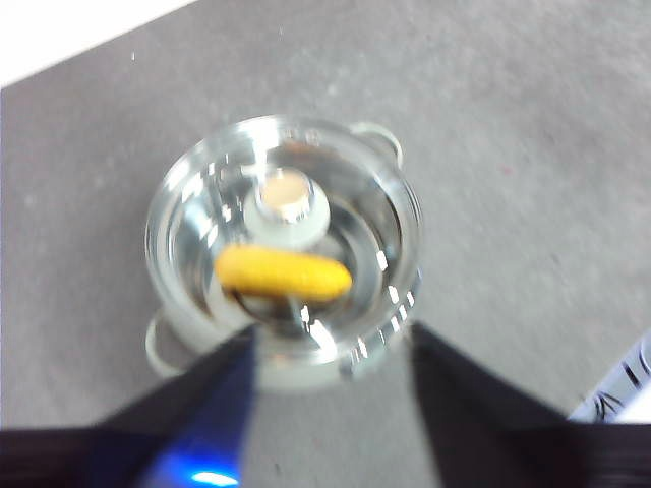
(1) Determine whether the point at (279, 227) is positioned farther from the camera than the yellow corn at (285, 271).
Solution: no
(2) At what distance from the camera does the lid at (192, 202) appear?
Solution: 435 mm
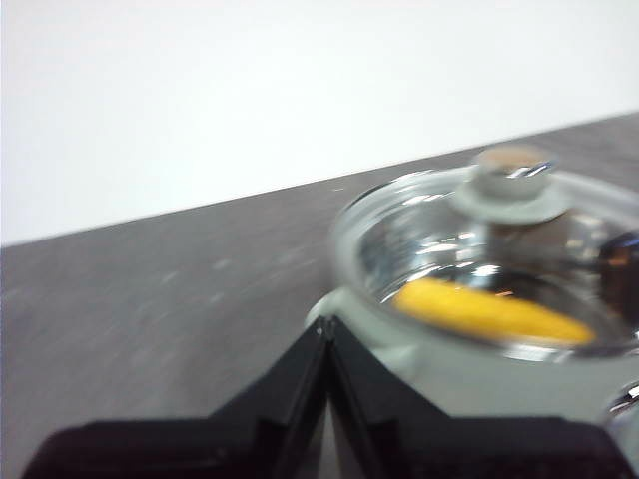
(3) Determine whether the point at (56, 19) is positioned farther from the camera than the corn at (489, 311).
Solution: yes
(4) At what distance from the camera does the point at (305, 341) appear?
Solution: 111 mm
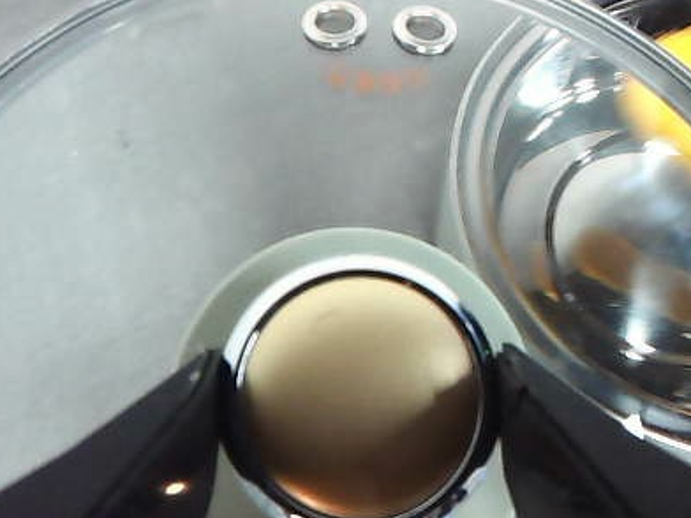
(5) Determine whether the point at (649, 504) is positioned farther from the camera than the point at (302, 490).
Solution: no
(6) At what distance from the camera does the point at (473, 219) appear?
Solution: 372 mm
